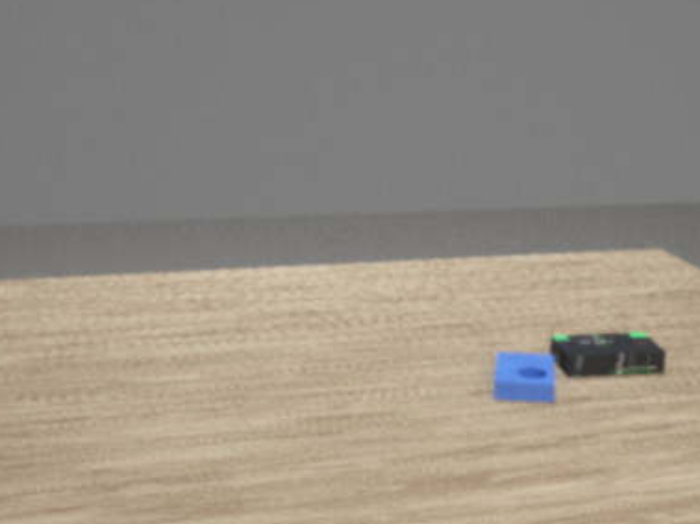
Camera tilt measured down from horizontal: 15°
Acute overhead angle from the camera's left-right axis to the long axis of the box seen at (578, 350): 5°
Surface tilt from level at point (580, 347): 2°
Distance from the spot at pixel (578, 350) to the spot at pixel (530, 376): 2.5 inches
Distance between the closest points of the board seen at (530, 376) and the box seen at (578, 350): 0.4 inches
